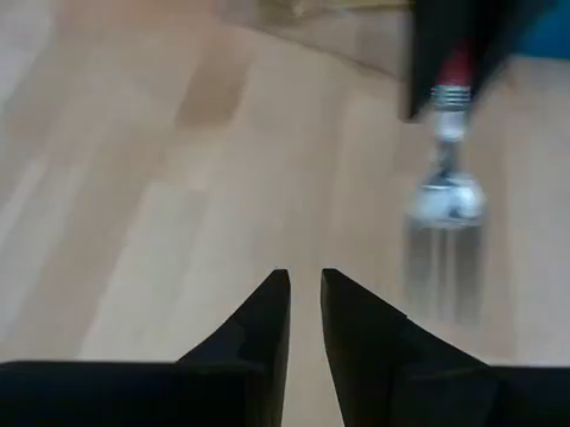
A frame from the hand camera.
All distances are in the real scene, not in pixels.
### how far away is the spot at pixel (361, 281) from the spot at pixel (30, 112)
approximately 29.2 centimeters

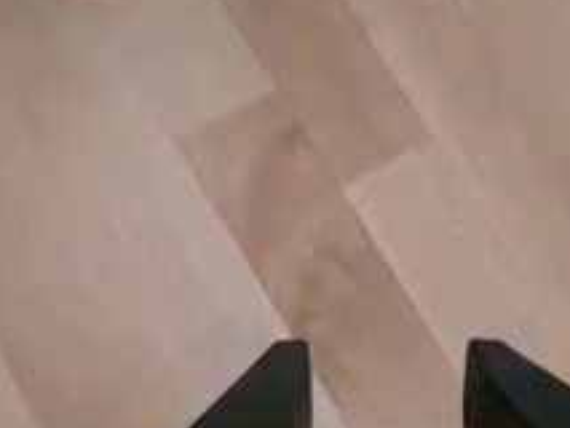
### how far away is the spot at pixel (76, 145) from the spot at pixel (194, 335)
approximately 8.5 centimeters

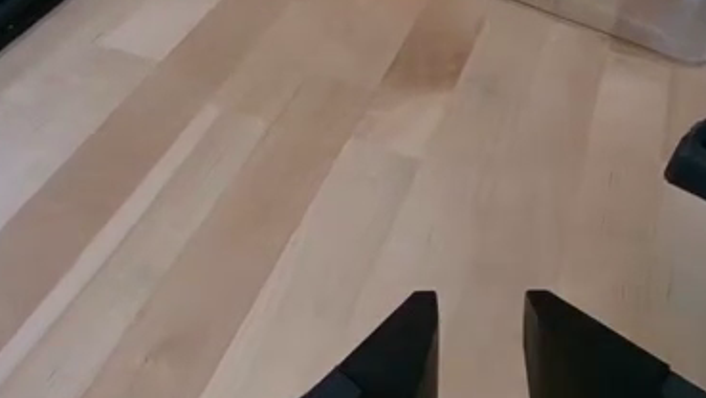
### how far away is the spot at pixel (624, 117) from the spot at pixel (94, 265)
approximately 32.7 centimeters

